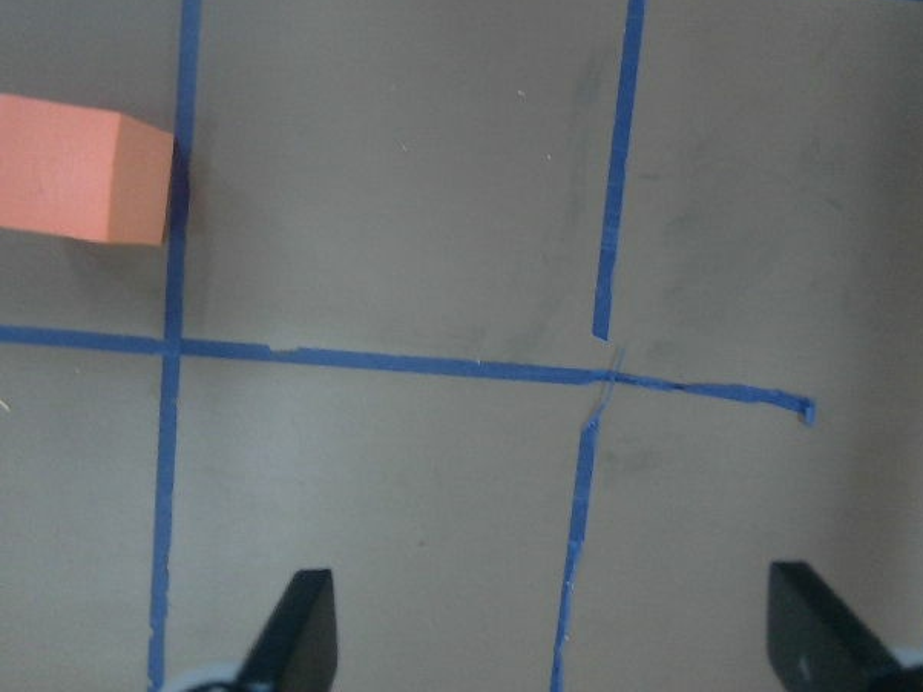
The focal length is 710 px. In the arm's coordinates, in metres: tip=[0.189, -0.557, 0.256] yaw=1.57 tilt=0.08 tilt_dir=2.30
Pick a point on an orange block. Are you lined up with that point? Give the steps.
Orange block: at (83, 171)
Going straight down, the gripper lands at: (491, 405)
Error right in the picture ≈ -0.190 m
Error up in the picture ≈ 0.127 m
Picture right, in the arm's axes = (cos(yaw), sin(yaw)) = (cos(1.57), sin(1.57)) = (0.001, 1.000)
Picture up, in the arm's axes = (-sin(yaw), cos(yaw)) = (-1.000, 0.001)
Move = error right × picture right + error up × picture up = -0.190 × (0.001, 1.000) + 0.127 × (-1.000, 0.001) = (-0.127, -0.190) m
New position = tip + move = (0.189, -0.557) + (-0.127, -0.190) = (0.062, -0.747) m
Length of the move = √((-0.127)² + (-0.190)²) = 0.229 m
Lined up (within 0.02 m)? 0.229 ≥ 0.02, so no
